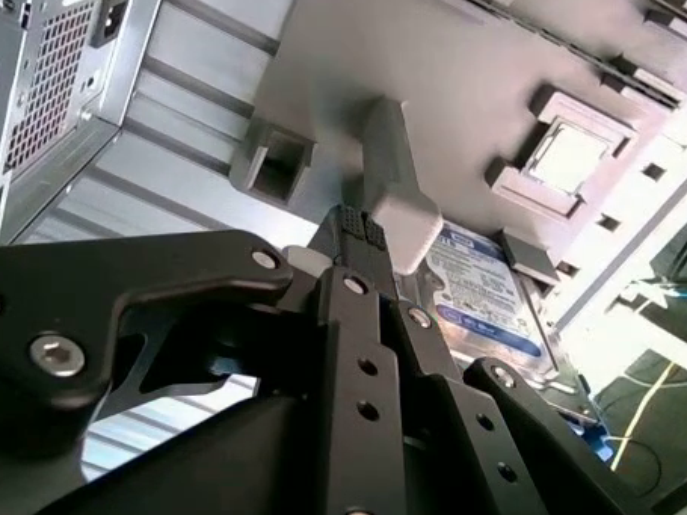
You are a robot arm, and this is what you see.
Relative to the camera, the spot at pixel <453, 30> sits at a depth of 12.9 inches.
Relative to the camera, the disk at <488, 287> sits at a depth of 12.8 inches.
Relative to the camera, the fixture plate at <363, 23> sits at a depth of 12.9 inches.
